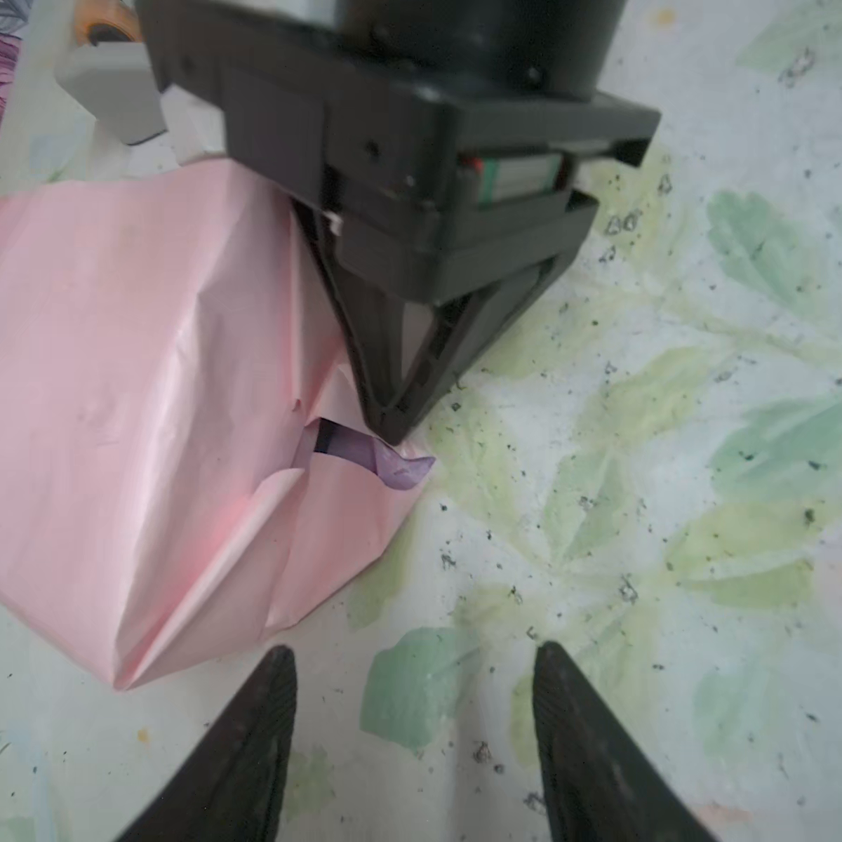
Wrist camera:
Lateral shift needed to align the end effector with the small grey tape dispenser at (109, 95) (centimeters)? Just about 18 centimeters to the left.
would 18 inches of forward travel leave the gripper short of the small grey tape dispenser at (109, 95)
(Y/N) N
